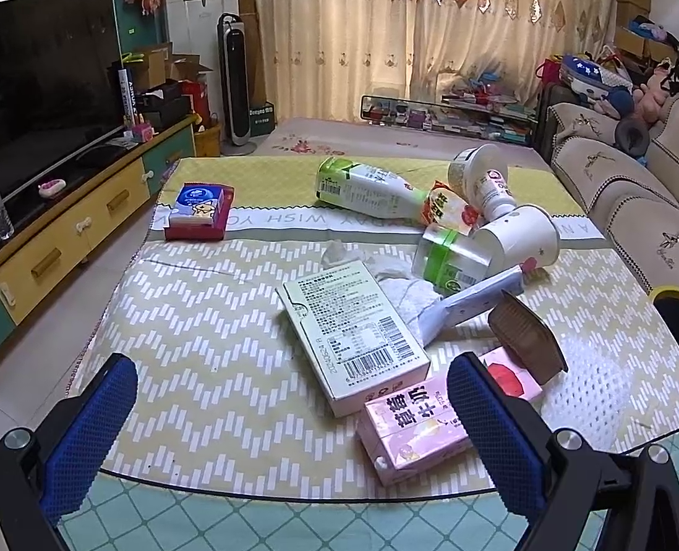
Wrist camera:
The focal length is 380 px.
Weighing the point at (4, 293) against the table seen at (228, 527) for camera distance, the nearer is the table seen at (228, 527).
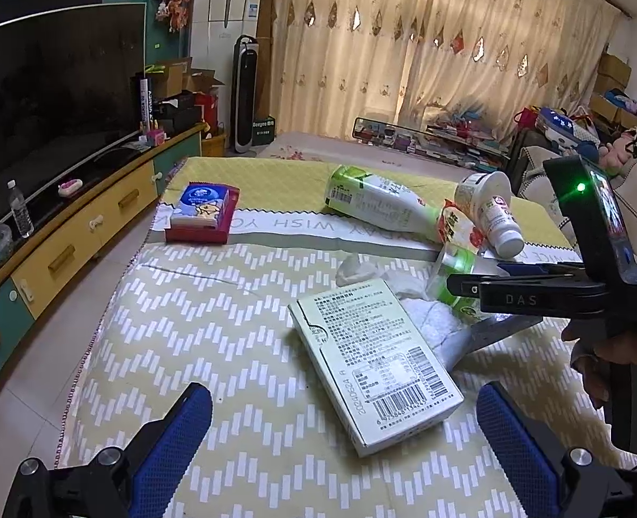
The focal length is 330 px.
Weighing the jar seen at (449, 266) against the red box seen at (202, 210) for camera distance, the nearer is the jar.
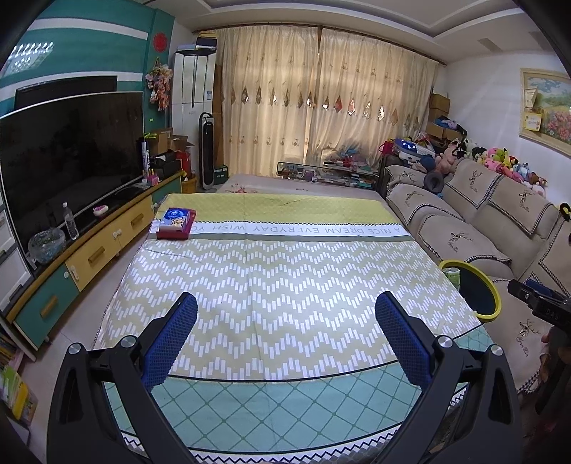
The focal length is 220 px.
Weighing the point at (212, 186) against the table seen at (286, 271) for camera distance, the nearer is the table seen at (286, 271).
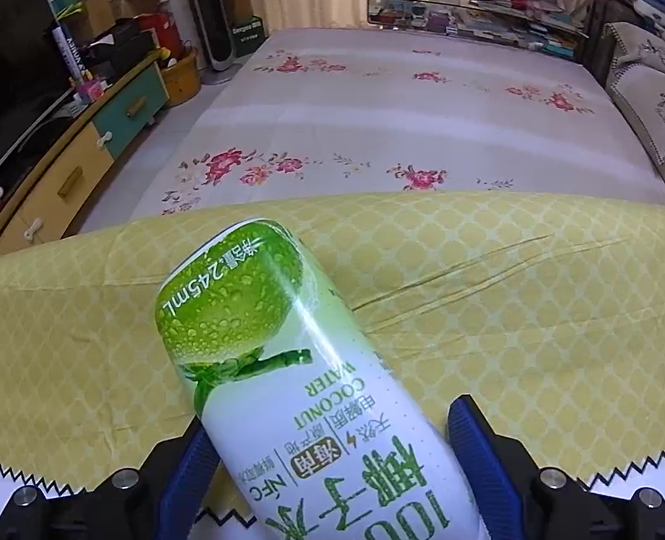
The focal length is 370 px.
Weighing the point at (158, 372) against the point at (174, 351) for camera distance, the nearer is the point at (174, 351).
